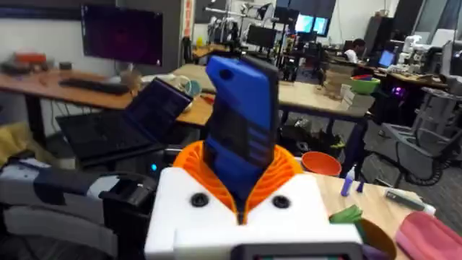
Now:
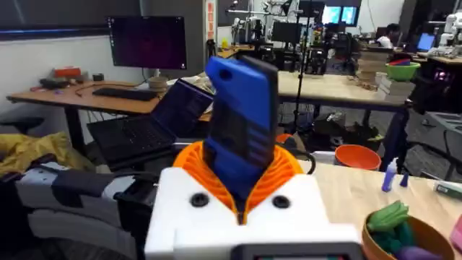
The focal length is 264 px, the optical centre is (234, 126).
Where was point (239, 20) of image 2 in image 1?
[215, 19]
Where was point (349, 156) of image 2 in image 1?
[314, 162]
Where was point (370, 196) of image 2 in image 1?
[331, 200]
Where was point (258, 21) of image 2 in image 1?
[235, 23]
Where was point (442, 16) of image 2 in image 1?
[402, 36]
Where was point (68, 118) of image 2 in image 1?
[29, 107]
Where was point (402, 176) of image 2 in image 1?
[359, 182]
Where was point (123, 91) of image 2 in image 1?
[94, 83]
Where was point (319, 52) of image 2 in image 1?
[291, 60]
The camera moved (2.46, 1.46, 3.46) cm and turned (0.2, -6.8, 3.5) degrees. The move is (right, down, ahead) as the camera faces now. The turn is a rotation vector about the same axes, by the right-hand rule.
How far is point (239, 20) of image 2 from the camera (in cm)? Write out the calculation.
Match in image 1: (215, 19)
Lens distortion: small
Without the rotation = (215, 19) rotated by (-0.2, 6.8, -3.5) degrees = (240, 21)
Disparity in x = 240 − 239 = 1 px, too small to triangulate
Estimated depth ≈ 434.5 cm
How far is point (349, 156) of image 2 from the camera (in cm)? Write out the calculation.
Match in image 1: (314, 162)
Lens distortion: small
Without the rotation = (314, 162) rotated by (-0.2, 6.8, -3.5) degrees = (352, 158)
Disparity in x = 352 − 349 = 3 px, too small to triangulate
Estimated depth ≈ 95.2 cm
